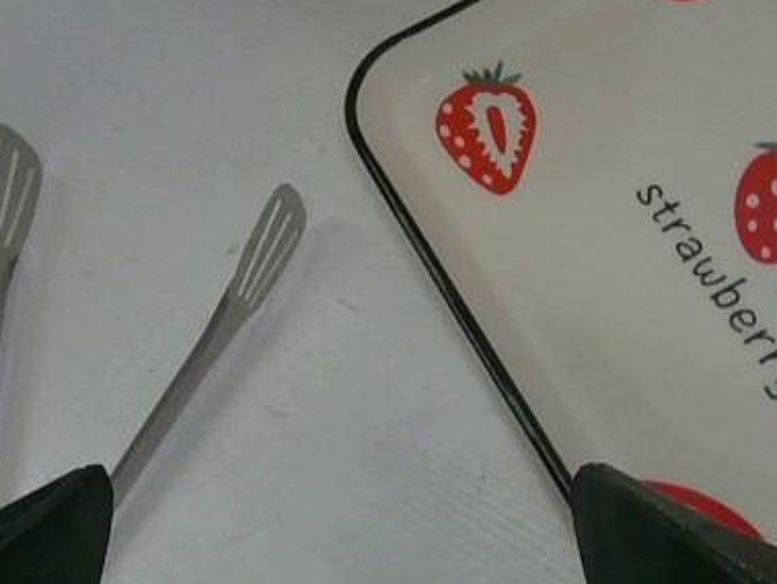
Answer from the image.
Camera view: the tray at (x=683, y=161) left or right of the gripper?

right

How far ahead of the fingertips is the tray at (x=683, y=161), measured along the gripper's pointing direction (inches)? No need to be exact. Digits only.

9

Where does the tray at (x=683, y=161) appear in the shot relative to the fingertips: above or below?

above

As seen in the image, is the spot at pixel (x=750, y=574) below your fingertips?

yes

